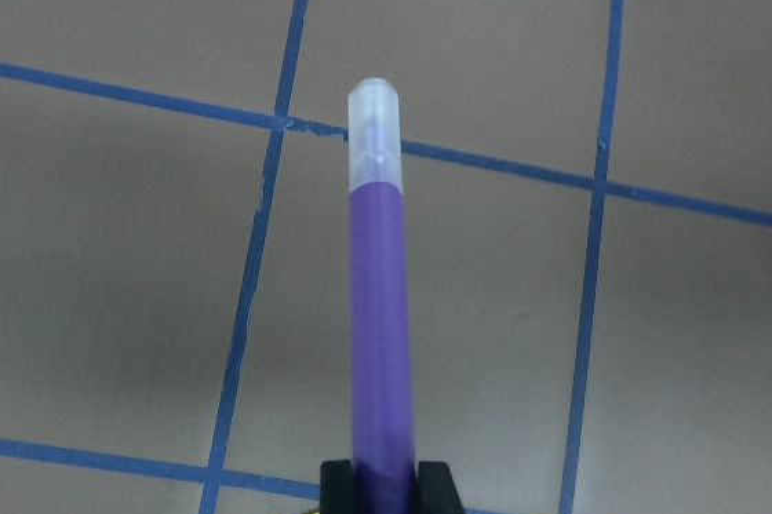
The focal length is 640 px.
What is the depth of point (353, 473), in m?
0.153
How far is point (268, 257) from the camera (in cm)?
43.9
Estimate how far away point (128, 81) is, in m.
0.445
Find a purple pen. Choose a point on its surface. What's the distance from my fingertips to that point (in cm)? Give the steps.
Where the fingertips would meet: at (384, 501), depth ~ 16.0 cm
Purple pen: at (381, 349), depth ~ 16.2 cm
Ahead = object depth - fingertip depth = 16.2 - 16.0 = 0.2 cm
Right of the fingertips ~ -0.1 cm
Down from the fingertips ~ -3.8 cm
Distance = sqrt(ahead**2 + right**2 + down**2) = sqrt(0.2**2 + (-0.1)**2 + (-3.8)**2) = 3.8 cm
